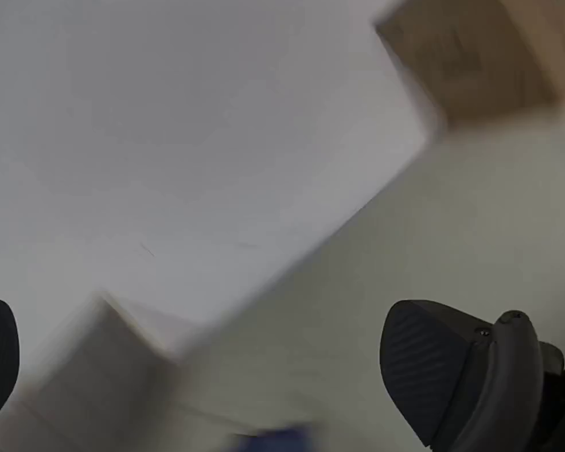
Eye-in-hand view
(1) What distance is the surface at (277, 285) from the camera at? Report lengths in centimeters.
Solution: 113.6 centimeters
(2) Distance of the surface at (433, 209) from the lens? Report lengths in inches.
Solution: 30.6 inches
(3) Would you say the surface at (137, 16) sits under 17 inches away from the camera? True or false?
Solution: false
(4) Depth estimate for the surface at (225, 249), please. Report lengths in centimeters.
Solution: 122.1 centimeters
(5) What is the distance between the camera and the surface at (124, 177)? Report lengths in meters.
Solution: 1.117 meters
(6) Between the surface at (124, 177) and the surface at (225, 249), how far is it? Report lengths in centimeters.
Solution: 47.2 centimeters
